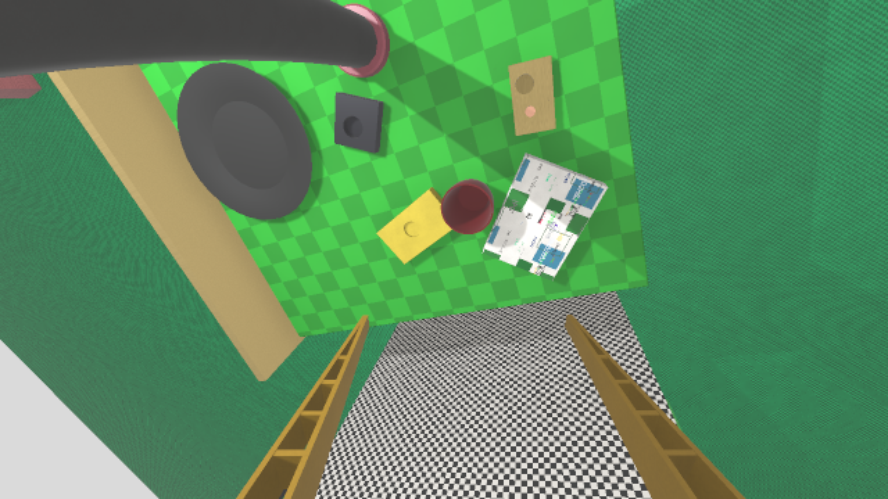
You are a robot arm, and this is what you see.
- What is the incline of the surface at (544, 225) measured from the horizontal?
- 0°.
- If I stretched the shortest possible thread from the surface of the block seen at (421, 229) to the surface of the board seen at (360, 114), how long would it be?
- 4 inches.
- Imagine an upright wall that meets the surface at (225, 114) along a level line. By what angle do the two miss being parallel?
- 89°.
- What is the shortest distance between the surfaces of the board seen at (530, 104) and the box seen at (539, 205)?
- 1 inch.
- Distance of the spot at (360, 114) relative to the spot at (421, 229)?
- 8 inches.
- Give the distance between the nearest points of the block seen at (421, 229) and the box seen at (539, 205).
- 2 inches.
